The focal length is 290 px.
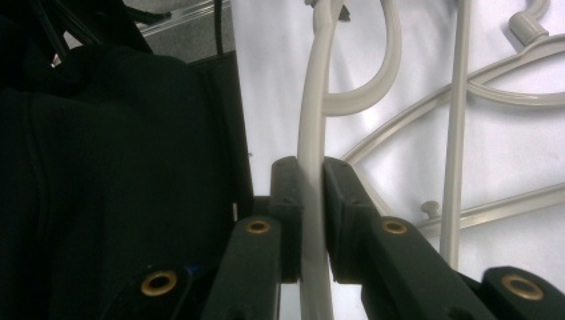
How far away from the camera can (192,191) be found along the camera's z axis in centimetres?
27.8

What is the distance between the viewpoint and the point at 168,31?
1357mm

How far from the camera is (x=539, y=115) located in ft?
0.62

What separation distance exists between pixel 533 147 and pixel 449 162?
52mm

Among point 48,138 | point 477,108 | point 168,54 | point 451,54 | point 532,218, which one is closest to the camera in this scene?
point 532,218

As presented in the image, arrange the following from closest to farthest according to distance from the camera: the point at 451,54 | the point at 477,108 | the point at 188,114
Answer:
the point at 477,108 < the point at 451,54 < the point at 188,114

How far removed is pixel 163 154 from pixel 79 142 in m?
0.07

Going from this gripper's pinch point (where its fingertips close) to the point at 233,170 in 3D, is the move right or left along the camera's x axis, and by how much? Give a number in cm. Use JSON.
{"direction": "left", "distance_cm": 5.8}

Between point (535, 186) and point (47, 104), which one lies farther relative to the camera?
point (47, 104)

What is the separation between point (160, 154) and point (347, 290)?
0.21 meters

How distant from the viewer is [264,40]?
273mm

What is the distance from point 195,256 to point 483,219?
0.22m

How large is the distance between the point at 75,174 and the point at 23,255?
2.76 inches

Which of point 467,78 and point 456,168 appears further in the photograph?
point 467,78

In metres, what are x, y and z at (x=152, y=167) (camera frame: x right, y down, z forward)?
(-0.125, 0.007, 0.280)

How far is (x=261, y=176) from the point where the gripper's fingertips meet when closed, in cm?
11.2

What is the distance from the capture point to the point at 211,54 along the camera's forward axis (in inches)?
48.93

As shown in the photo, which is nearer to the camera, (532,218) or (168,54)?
(532,218)

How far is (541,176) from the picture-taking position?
0.18m

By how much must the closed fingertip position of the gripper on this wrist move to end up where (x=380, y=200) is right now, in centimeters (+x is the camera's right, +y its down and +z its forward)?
(5.7, 2.1, 8.1)

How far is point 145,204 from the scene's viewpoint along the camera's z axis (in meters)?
0.26

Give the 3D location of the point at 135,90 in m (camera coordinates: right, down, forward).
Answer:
(-0.166, -0.079, 0.326)

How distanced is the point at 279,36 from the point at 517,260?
24.5 cm

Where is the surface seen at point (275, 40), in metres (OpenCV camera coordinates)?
(-0.006, -0.111, 0.270)

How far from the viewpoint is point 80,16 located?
0.43 meters

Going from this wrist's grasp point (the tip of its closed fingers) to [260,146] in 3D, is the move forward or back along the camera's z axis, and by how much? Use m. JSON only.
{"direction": "forward", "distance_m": 0.120}

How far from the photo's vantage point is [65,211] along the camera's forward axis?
23.8 cm
